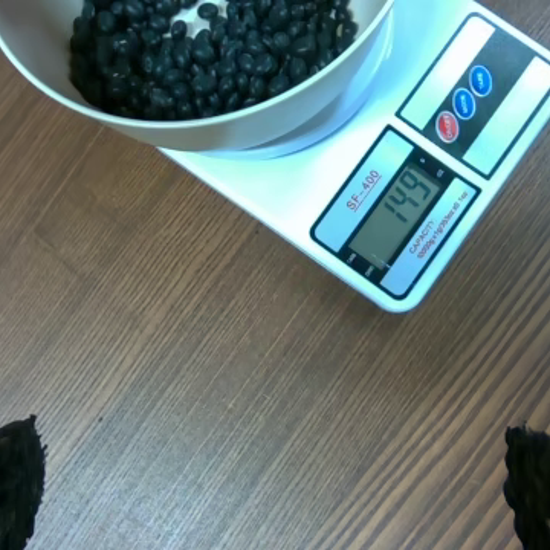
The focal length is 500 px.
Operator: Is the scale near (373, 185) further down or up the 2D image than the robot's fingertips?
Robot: up
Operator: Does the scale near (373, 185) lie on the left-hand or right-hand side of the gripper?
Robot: right
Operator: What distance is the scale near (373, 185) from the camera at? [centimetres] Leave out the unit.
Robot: 23.9
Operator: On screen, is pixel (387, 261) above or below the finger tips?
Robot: above
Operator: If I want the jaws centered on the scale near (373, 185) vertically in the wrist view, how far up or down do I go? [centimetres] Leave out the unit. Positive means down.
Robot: -0.6
